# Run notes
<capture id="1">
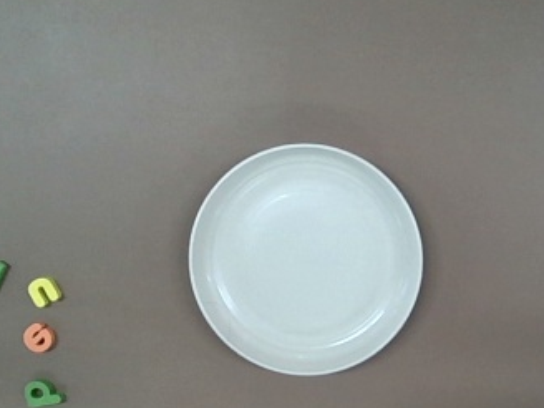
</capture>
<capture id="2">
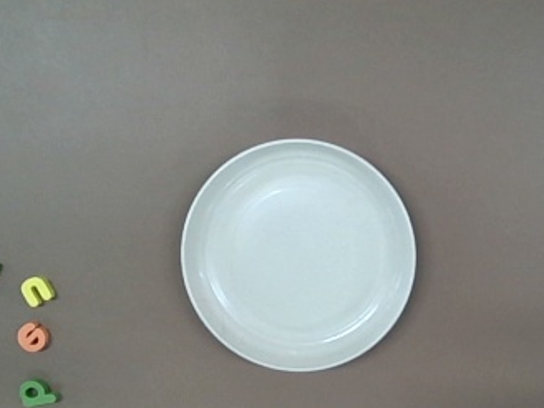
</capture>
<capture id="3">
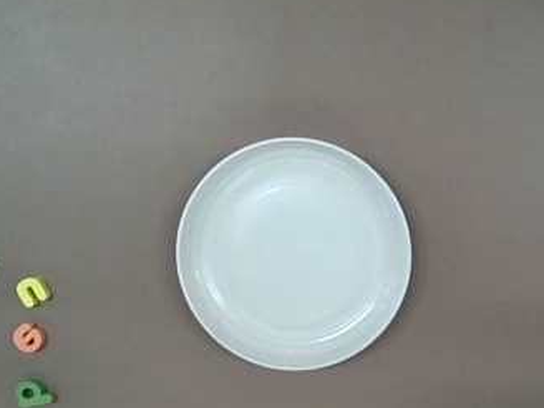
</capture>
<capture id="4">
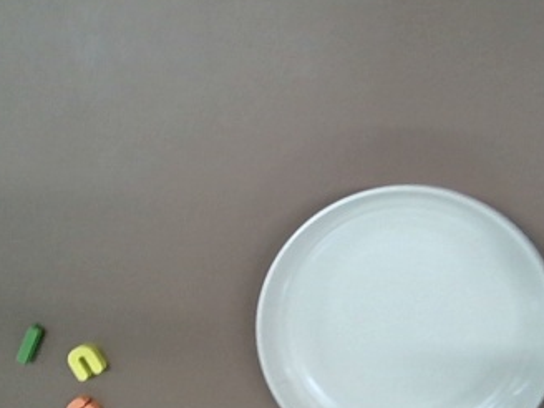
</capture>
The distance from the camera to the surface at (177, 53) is 446 mm.
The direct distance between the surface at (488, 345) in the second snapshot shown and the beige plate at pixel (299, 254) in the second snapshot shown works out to 187 mm.
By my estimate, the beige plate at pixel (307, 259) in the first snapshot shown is 561 mm from the camera.
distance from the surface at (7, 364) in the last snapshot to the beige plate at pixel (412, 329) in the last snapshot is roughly 312 mm
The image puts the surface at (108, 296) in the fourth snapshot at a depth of 480 mm.
